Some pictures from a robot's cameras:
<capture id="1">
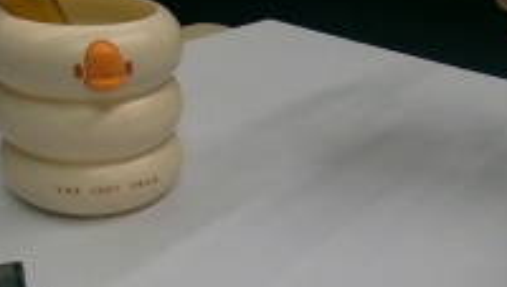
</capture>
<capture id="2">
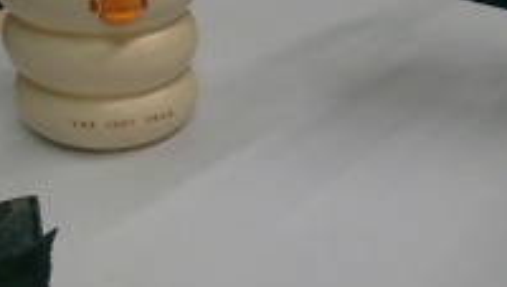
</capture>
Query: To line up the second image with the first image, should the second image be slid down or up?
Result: down
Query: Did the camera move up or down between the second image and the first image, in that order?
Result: up
